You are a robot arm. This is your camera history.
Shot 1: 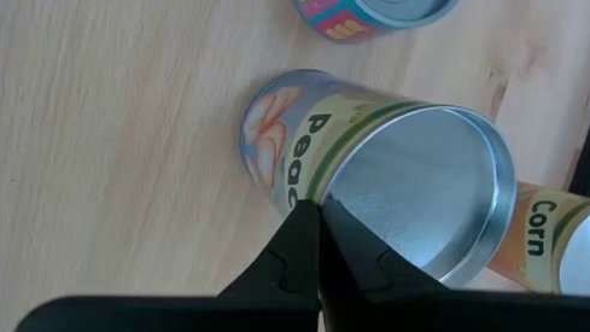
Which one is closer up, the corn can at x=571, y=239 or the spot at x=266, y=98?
the spot at x=266, y=98
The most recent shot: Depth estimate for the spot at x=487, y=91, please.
~30.5 cm
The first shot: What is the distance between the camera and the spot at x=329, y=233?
~8.4 cm
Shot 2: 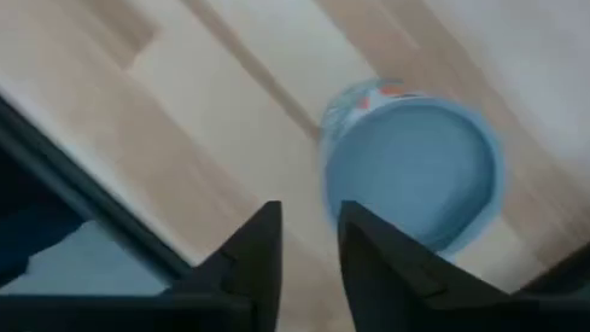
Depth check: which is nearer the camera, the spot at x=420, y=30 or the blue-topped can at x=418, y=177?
the blue-topped can at x=418, y=177
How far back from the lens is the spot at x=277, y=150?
~19.5 cm
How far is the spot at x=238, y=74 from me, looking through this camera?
~18.4 cm
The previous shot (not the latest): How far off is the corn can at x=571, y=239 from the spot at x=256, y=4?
~22.3 cm
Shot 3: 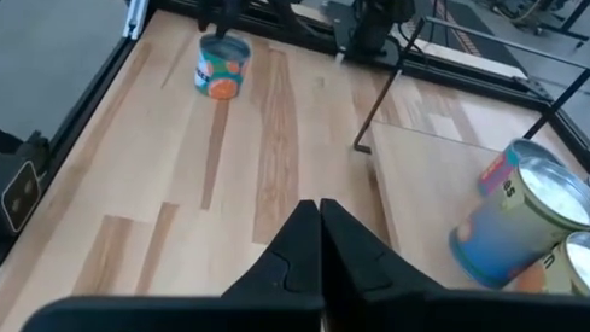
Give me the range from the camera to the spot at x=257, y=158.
~44.0 cm
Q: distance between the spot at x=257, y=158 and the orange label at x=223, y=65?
~12.2 cm
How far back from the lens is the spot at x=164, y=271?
~31.2 cm
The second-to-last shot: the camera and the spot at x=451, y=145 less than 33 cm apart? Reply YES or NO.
YES
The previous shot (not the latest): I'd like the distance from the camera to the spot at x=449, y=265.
~7.0 cm
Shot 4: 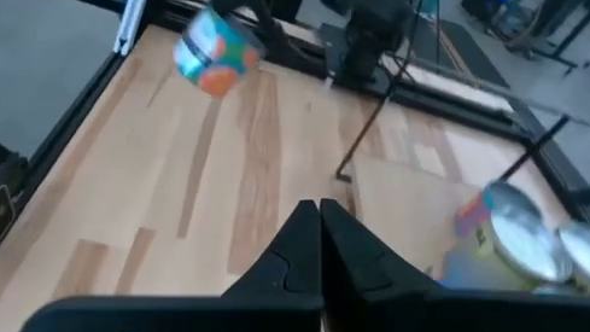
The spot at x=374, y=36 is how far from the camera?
~63.9 cm
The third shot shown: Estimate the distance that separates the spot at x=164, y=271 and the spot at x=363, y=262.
~27.7 cm
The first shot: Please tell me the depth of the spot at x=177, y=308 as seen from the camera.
~3.5 cm
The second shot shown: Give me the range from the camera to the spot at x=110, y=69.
~18.5 cm
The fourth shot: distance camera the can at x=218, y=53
~32.8 cm
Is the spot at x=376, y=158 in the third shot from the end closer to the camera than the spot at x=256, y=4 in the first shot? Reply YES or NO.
YES
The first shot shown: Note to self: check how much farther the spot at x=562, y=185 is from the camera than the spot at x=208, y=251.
~9.6 cm
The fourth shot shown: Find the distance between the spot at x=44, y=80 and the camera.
~155.9 cm
